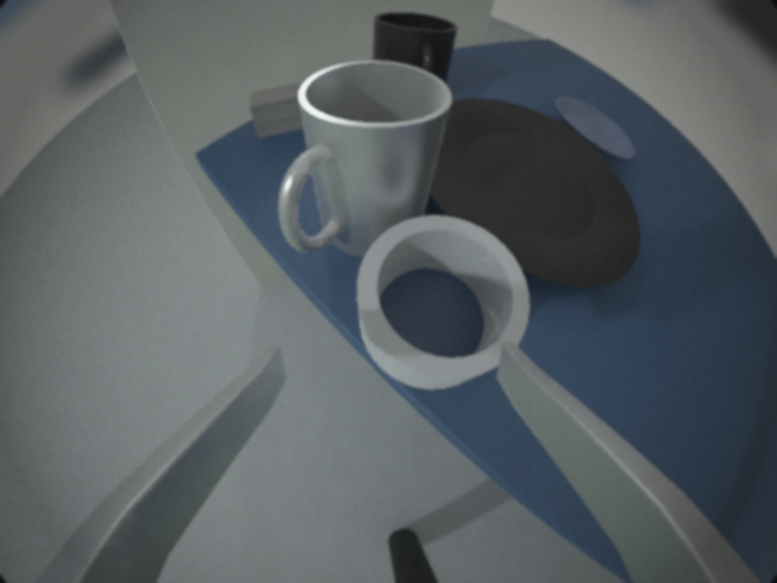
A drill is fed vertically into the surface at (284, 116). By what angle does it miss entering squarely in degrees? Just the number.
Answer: 90
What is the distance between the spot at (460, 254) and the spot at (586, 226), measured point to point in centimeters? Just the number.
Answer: 16
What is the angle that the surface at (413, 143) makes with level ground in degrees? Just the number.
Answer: 90
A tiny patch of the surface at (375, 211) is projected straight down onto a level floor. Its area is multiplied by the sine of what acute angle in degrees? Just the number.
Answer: 0
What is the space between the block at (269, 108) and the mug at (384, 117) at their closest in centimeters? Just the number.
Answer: 10
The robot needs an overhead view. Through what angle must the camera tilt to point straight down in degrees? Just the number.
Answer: 25
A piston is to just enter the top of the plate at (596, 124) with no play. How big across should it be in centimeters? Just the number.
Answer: 14
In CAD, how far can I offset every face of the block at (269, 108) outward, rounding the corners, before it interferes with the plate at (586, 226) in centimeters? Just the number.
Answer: 11
